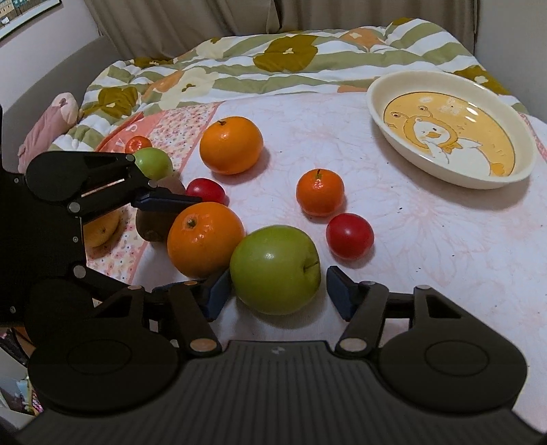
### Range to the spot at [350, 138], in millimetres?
Close to 250 millimetres.

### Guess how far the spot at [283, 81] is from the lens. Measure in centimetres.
72.7 centimetres.

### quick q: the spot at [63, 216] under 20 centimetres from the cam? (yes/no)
yes

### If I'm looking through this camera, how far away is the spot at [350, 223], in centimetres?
16.5 centimetres, roughly.

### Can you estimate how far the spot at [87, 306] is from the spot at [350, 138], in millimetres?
Close to 262 millimetres.

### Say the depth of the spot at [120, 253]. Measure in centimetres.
22.4 centimetres, roughly.

